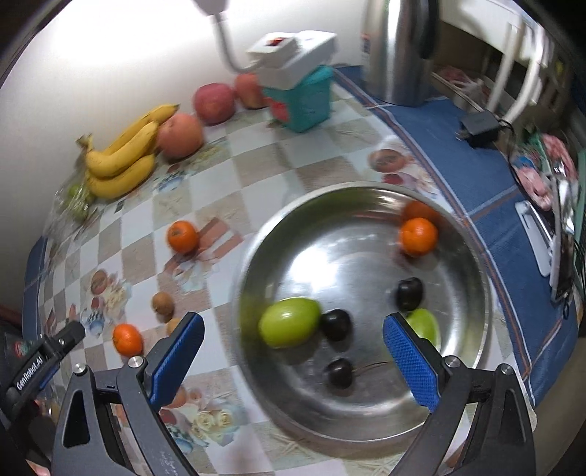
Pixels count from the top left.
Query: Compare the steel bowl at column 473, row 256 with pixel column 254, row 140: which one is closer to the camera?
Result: The steel bowl at column 473, row 256 is the nearer one.
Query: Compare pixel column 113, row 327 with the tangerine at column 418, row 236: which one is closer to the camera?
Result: The tangerine at column 418, row 236 is the nearer one.
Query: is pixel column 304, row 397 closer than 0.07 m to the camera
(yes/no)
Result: No
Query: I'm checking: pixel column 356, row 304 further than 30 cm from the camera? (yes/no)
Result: No
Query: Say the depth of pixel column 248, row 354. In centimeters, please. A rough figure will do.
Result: It's about 16 cm away.
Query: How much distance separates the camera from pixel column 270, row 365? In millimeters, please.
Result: Close to 171 mm.
